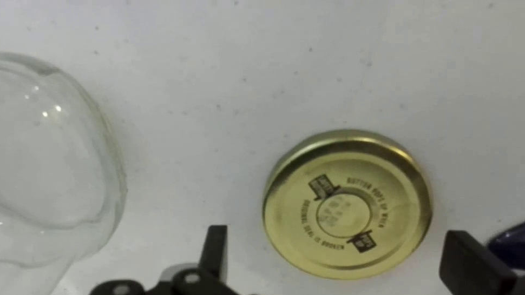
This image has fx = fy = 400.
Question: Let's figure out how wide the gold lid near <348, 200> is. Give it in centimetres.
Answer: The width across the gold lid near <348, 200> works out to 6.4cm.

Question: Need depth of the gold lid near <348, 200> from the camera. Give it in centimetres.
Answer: The distance from the camera to the gold lid near <348, 200> is 15.4cm.

